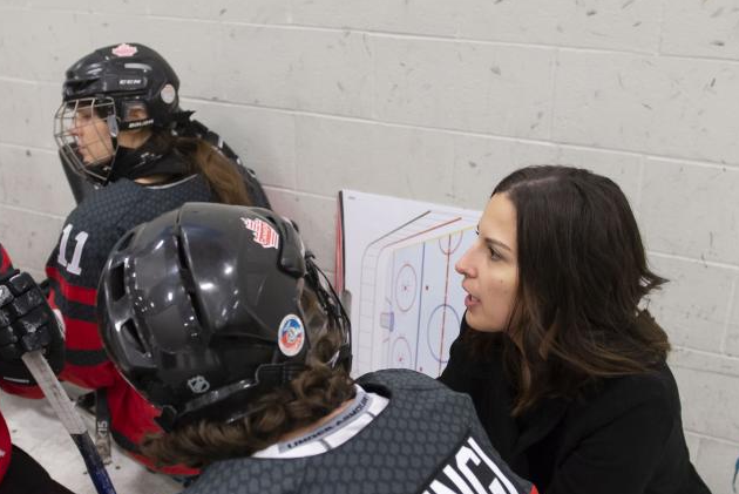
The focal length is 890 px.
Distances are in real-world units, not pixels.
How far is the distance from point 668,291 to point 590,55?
62 centimetres

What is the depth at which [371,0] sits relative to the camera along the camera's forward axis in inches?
91.0

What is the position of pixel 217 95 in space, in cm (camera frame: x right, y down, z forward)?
(-45, -45, 264)

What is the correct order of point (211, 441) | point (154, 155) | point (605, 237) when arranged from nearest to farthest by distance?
point (211, 441) < point (605, 237) < point (154, 155)

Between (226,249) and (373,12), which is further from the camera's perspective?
(373,12)

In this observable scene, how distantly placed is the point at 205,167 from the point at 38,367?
764 millimetres

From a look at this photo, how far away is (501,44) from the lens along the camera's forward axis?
7.21 ft

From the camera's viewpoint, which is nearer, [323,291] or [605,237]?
[323,291]

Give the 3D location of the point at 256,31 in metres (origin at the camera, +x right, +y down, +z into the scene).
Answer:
(-0.32, -0.60, 2.50)

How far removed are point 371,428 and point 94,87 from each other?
5.19 feet

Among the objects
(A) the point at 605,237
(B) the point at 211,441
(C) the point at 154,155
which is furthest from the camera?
(C) the point at 154,155

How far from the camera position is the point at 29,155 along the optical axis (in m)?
3.06

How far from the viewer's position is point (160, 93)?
2275 mm

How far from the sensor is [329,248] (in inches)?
106

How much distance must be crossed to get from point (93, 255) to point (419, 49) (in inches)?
37.9

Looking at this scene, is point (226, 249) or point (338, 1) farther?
point (338, 1)

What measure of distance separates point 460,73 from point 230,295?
1.44 m

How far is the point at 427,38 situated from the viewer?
7.47 feet

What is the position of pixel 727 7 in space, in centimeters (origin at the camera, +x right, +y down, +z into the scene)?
(75, -50, 197)

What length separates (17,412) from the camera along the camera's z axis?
2.91 meters

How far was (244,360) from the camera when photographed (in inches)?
38.6

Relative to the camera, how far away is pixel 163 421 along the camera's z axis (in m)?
1.01

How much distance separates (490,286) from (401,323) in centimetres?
108
